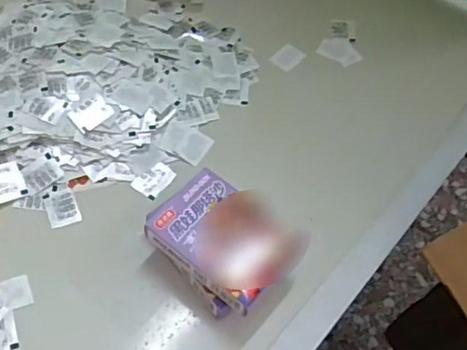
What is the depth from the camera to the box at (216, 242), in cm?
39.8
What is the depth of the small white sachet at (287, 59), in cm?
52.4
